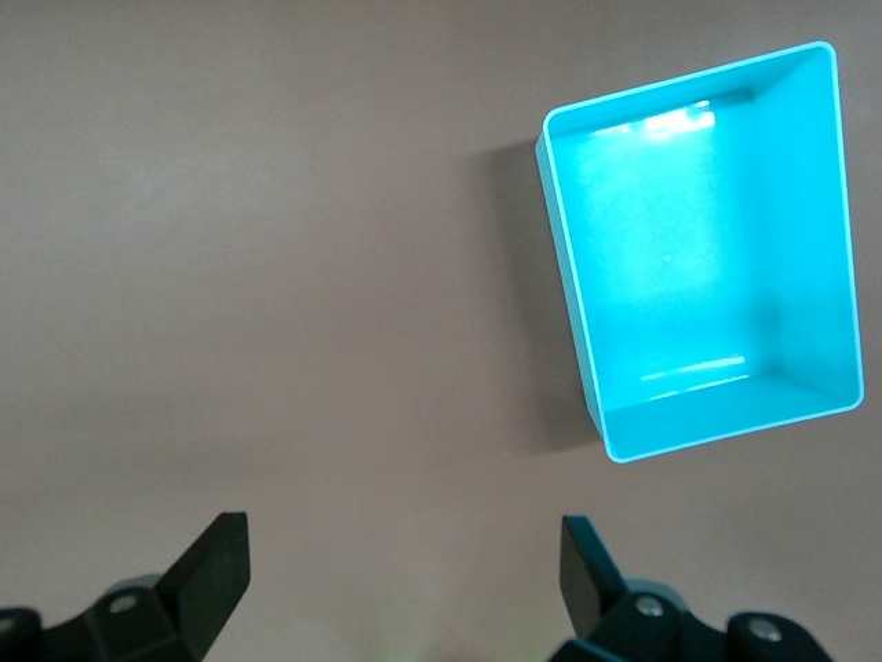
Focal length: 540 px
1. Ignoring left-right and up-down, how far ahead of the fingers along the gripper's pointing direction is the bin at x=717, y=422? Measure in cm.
33 centimeters
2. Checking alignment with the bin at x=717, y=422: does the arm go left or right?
Right
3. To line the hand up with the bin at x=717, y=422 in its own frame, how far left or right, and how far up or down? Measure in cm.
27 centimeters to the right, 6 centimeters down
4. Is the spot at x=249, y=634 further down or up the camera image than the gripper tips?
Down
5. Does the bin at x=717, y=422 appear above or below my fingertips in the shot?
Above
